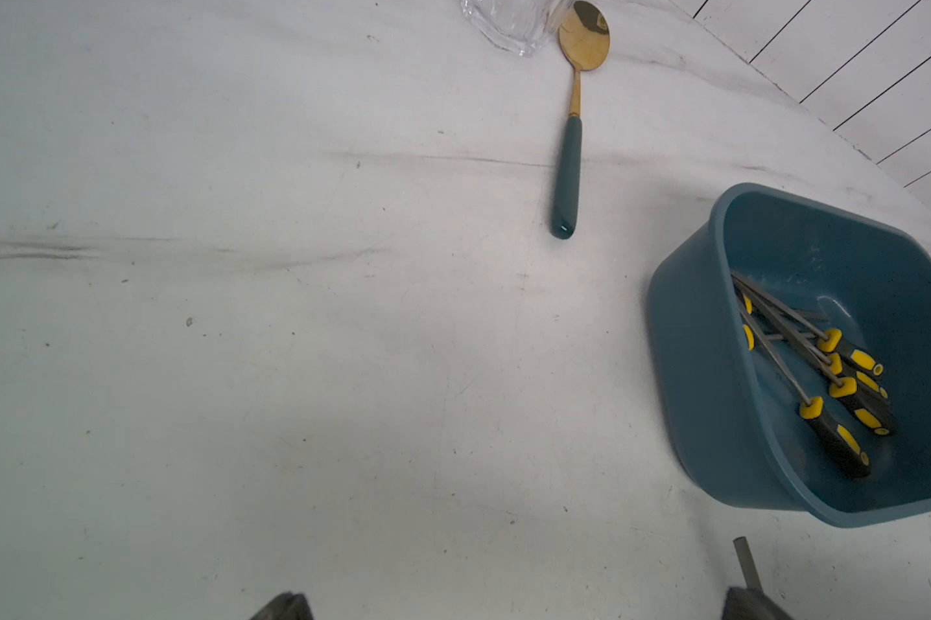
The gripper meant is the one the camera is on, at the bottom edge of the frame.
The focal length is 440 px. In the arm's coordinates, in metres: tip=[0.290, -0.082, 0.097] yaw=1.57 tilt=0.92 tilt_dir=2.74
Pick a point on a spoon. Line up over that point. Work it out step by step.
Spoon: pixel (584, 28)
Spot straight below the gripper: (402, 577)
Offset right in the image: about 0.092 m
Offset up in the image: about 0.311 m
Image right, in the arm's axes = (cos(yaw), sin(yaw)) = (cos(1.57), sin(1.57)) = (0.001, 1.000)
Image up, in the arm's axes = (-sin(yaw), cos(yaw)) = (-1.000, 0.001)
Move = offset right * image right + offset up * image up = 0.092 * (0.001, 1.000) + 0.311 * (-1.000, 0.001) = (-0.311, 0.092) m
Goal = tip + move = (0.290, -0.082) + (-0.311, 0.092) = (-0.021, 0.010) m
Distance to move = sqrt((-0.311)^2 + 0.092^2) = 0.324 m
Lined up to begin with (within 0.02 m)? 0.324 >= 0.02, so no
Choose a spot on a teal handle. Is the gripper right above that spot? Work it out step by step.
Teal handle: pixel (571, 147)
Spot straight below the gripper: (402, 577)
Offset right in the image: about 0.081 m
Offset up in the image: about 0.219 m
Image right, in the arm's axes = (cos(yaw), sin(yaw)) = (cos(1.57), sin(1.57)) = (0.001, 1.000)
Image up, in the arm's axes = (-sin(yaw), cos(yaw)) = (-1.000, 0.001)
Move = offset right * image right + offset up * image up = 0.081 * (0.001, 1.000) + 0.219 * (-1.000, 0.001) = (-0.219, 0.081) m
Goal = tip + move = (0.290, -0.082) + (-0.219, 0.081) = (0.071, -0.001) m
Distance to move = sqrt((-0.219)^2 + 0.081^2) = 0.233 m
Lined up (within 0.02 m)? 0.233 >= 0.02, so no
